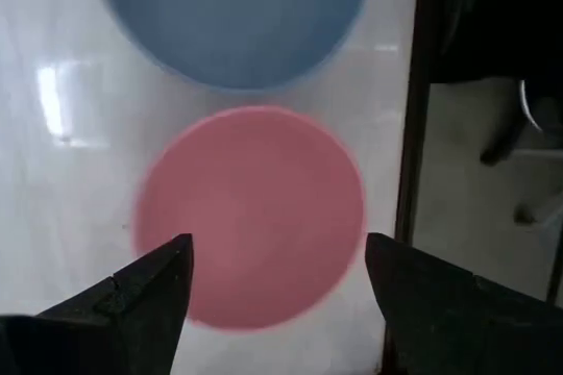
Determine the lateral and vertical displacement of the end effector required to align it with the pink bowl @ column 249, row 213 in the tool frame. Left 0.4 inches, down 2.1 inches
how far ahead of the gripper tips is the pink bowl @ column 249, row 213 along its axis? Approx. 6.1 inches
